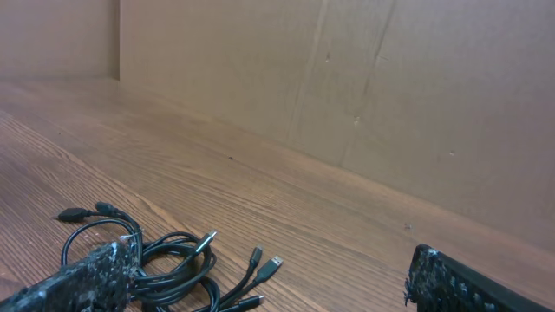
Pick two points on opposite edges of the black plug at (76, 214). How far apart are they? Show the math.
True size ~ 3.8 cm
Endpoints: (58, 214), (90, 214)
Size in pixels = 90 - 58 = 32 px
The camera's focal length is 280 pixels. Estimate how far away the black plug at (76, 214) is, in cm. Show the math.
Distance = focal length * true size / size in pixels = 280 * 3.8 / 32 = 33.2 cm
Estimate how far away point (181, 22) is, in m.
0.785
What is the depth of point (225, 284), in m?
0.307
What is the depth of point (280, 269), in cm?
34.1
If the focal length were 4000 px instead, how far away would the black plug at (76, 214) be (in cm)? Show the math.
Distance = focal length * true size / size in pixels = 4000 * 3.8 / 32 = 475.0 cm
